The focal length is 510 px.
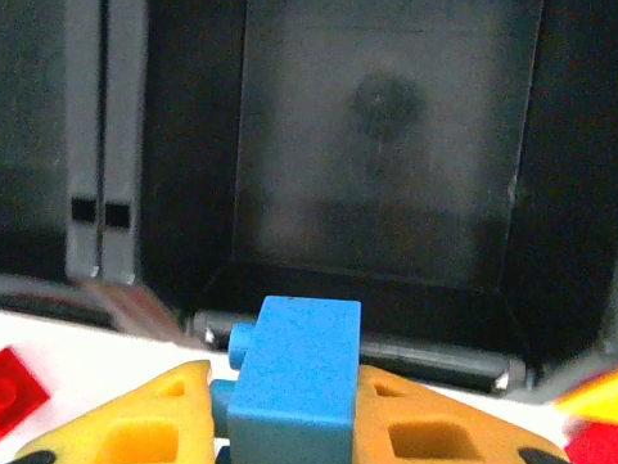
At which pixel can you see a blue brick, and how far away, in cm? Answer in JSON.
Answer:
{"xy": [294, 391], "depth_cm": 7.2}

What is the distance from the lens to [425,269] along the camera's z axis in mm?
186

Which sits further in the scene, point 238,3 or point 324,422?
point 238,3

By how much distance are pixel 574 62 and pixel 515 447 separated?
10.5 centimetres

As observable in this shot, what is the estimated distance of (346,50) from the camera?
0.17 metres

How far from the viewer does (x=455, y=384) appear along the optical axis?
0.16 meters

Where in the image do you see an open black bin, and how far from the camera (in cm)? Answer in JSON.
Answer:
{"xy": [384, 115], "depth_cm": 17.6}

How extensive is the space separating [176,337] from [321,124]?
0.288 ft

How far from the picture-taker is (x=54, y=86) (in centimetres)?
19.2

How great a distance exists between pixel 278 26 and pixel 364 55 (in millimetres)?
32

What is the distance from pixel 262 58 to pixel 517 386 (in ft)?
0.43

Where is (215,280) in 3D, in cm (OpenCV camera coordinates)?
(-3.3, 1.7, 17.7)

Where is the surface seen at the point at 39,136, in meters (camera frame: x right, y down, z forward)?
(-0.110, -0.039, 0.197)

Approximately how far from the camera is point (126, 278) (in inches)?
4.68

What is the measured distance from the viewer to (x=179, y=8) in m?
0.12

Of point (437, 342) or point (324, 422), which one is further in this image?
point (437, 342)

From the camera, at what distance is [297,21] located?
0.566 ft

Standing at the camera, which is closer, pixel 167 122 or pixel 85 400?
pixel 167 122

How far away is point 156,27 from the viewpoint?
0.364ft
